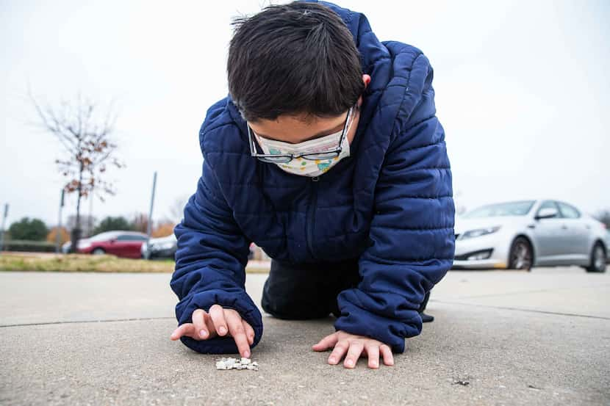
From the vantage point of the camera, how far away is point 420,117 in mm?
1455

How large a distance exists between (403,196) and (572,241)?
21.2 ft

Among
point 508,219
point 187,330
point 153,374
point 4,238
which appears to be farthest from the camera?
point 4,238

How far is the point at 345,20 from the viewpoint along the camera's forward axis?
149 centimetres

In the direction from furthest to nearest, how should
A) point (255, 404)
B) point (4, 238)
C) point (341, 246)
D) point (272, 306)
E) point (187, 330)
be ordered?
point (4, 238), point (272, 306), point (341, 246), point (187, 330), point (255, 404)

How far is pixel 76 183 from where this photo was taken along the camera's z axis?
9.30 metres

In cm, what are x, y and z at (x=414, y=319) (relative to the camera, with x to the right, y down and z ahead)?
(29, 31, 134)

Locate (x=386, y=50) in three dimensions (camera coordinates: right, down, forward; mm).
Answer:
(240, -453, 1481)

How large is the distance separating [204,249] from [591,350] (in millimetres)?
1189

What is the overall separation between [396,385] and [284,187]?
0.67 metres

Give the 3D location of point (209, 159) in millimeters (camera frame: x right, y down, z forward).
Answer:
(-291, -131, 1518)

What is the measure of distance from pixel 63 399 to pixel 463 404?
0.74 meters

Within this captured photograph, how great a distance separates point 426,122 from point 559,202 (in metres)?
6.44

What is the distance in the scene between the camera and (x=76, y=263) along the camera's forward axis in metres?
5.28

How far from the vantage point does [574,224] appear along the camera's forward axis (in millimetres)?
6957

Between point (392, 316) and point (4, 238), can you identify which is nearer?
point (392, 316)

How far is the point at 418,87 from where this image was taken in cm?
138

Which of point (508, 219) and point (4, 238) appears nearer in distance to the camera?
point (508, 219)

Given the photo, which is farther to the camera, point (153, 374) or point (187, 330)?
point (187, 330)

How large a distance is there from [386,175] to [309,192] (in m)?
0.25

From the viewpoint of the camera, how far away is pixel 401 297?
1301mm

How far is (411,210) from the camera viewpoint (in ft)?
4.46

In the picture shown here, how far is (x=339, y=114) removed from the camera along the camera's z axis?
1.27m
